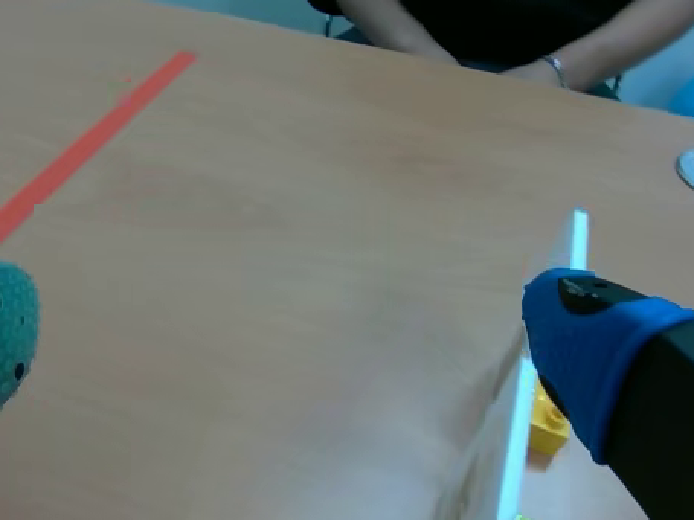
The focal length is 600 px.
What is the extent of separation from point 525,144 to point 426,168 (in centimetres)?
9.7

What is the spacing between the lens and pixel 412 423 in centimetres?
29.6

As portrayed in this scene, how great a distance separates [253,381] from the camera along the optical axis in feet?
0.993

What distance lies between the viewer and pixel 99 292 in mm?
334

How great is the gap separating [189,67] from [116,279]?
0.252 m

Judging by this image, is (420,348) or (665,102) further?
(665,102)

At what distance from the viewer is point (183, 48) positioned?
1.784ft

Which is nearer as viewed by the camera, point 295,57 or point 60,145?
point 60,145

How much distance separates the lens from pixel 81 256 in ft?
1.150

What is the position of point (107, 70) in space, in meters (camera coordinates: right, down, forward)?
(-0.202, -0.160, 0.502)

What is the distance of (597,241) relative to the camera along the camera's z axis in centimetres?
41.1

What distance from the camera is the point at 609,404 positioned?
0.092 meters

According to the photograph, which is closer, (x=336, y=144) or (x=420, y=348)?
(x=420, y=348)

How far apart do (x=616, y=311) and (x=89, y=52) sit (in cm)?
54.3

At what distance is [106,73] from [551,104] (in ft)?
1.272

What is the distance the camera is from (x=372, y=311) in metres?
0.344

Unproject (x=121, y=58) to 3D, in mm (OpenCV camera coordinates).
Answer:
(-197, -176, 518)

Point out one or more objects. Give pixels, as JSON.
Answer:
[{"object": "white card", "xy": [493, 494]}]
